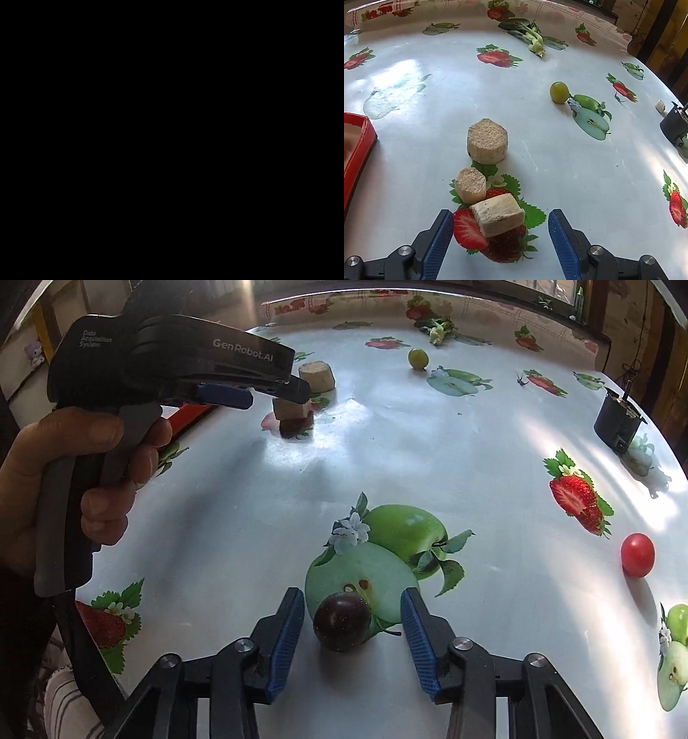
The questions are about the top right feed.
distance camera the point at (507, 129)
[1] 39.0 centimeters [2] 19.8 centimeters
2
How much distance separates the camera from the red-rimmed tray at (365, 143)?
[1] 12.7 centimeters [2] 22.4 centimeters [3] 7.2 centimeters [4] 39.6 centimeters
1
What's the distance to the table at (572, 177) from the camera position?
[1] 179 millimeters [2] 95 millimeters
1
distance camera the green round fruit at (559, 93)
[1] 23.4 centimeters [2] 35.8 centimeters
1
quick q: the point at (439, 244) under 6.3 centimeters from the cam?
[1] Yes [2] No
2
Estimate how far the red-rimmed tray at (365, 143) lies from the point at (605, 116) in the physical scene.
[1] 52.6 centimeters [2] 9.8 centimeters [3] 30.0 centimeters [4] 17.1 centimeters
3
